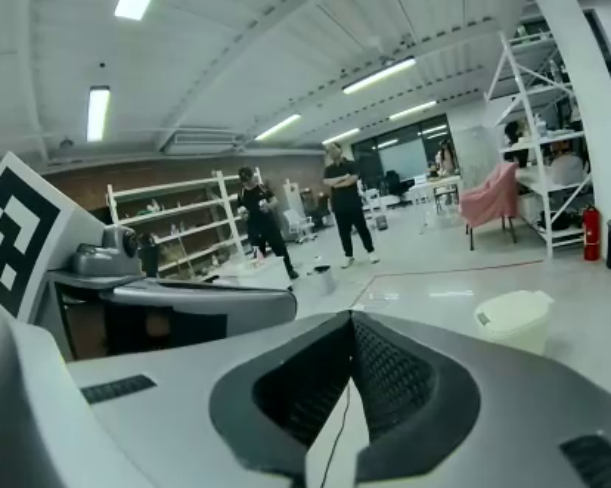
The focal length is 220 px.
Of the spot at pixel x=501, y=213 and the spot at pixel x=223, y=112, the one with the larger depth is the spot at pixel x=223, y=112.
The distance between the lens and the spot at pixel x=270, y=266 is 8 ft.
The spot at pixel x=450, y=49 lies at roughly 7 ft from the camera.
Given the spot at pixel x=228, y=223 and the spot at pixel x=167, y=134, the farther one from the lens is the spot at pixel x=228, y=223.
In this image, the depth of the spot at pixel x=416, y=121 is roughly 14 ft.
